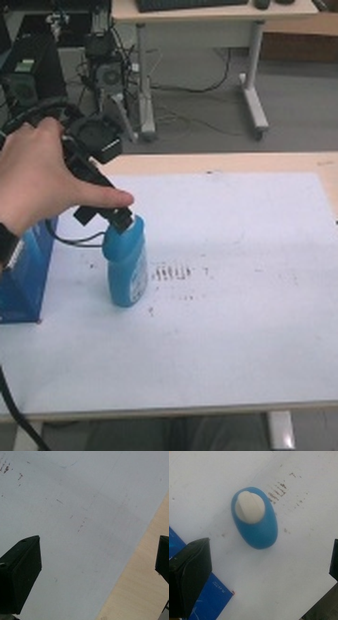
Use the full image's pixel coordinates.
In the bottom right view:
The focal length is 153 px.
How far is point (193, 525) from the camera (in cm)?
36.8
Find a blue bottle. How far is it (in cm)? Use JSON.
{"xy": [256, 518], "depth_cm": 16.7}
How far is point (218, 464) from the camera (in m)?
0.370
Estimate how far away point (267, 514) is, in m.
0.175
